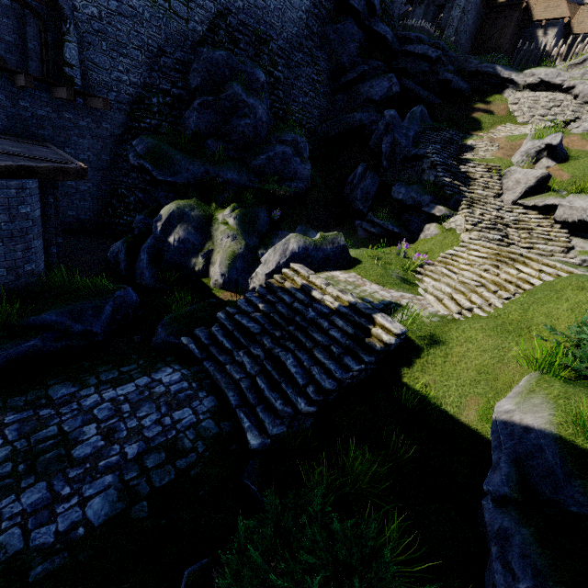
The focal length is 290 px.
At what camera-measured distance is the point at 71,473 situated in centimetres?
451

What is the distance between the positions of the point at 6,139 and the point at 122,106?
5.96 metres

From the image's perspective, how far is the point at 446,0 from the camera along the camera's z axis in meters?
27.3

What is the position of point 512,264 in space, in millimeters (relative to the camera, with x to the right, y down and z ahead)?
(7149, -978, 9633)

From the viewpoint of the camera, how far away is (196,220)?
12.3 meters

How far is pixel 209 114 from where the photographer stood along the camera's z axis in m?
14.8

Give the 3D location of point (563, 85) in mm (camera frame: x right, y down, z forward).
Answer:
(19576, -15107, 21344)

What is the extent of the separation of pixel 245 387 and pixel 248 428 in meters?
0.94

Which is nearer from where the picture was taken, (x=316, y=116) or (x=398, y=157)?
(x=398, y=157)

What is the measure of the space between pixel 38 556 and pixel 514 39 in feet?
145

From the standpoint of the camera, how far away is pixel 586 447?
3.50 m

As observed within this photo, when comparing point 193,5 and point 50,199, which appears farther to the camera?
point 193,5

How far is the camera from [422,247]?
13.4 meters

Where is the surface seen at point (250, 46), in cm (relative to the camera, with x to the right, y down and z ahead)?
(-260, -1473, 1748)

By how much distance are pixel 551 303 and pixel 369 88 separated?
21.8m

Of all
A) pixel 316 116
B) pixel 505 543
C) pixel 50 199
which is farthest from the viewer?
pixel 316 116

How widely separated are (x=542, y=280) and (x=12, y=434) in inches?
496

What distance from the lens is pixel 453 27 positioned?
27328 mm

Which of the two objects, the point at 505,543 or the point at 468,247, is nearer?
the point at 505,543

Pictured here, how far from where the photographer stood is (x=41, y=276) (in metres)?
8.29

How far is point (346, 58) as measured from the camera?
2156 centimetres

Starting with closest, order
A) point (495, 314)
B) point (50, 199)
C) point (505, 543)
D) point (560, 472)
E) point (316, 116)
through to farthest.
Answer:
1. point (505, 543)
2. point (560, 472)
3. point (495, 314)
4. point (50, 199)
5. point (316, 116)

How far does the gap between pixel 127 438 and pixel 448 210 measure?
14.7 m
